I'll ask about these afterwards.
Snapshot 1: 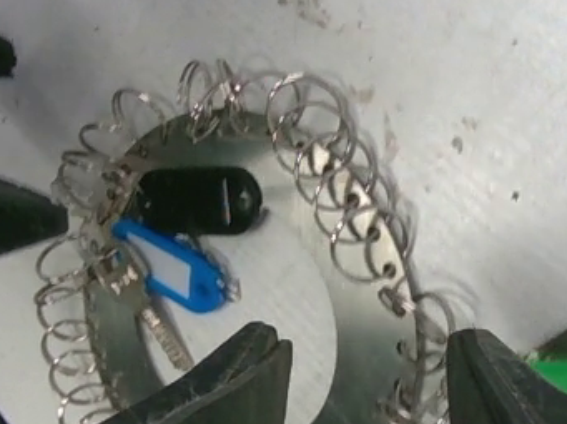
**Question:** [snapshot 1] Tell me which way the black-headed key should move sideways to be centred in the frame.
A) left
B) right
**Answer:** B) right

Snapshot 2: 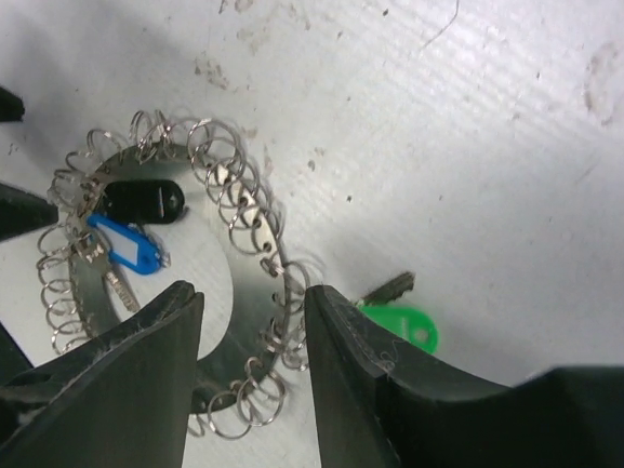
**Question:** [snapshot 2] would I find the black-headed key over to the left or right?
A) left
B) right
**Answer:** A) left

